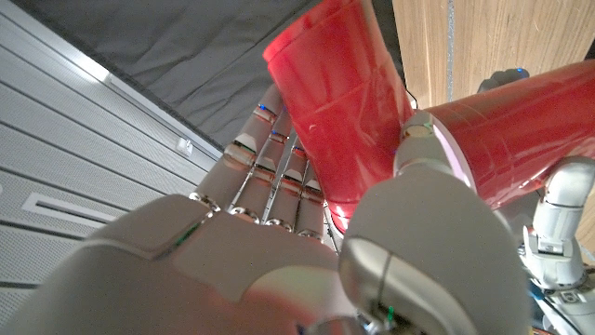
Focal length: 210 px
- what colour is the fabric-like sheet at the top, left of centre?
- Black or dark grey
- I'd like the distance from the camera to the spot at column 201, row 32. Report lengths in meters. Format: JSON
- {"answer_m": 0.608}
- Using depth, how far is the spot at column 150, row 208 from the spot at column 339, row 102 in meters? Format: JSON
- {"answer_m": 0.084}
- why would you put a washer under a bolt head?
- It spreads the clamping load and protects the surface underneath.
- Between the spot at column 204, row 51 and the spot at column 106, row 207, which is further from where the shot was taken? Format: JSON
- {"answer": "spot at column 106, row 207"}
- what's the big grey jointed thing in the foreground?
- It's a robotic hand with jointed fingers.
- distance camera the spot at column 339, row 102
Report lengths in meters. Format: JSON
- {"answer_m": 0.096}
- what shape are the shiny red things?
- They're roughly cylindrical, like tubes.
